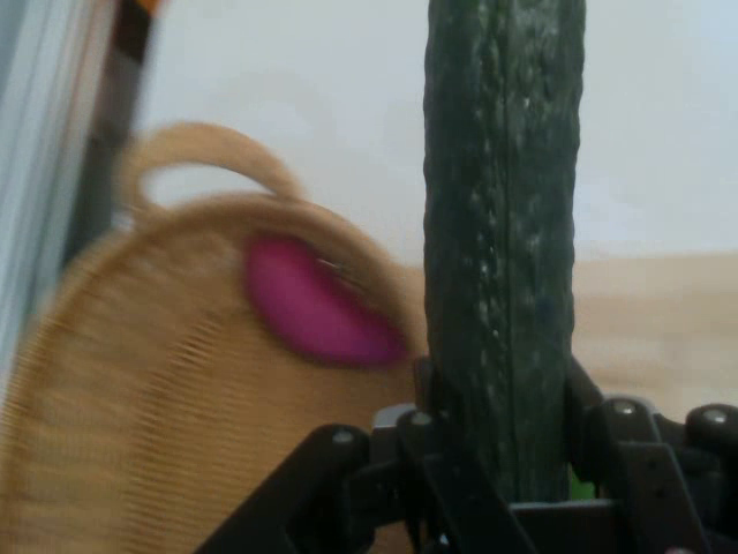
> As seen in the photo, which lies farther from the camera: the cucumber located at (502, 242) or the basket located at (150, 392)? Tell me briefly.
The basket, by depth.
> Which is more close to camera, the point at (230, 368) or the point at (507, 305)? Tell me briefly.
The point at (507, 305) is in front.
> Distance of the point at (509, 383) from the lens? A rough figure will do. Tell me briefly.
Estimated at 15 cm.
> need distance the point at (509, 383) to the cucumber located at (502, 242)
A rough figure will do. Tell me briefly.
Approximately 3 cm.
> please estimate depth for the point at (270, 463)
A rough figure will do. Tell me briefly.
The depth is 40 cm.
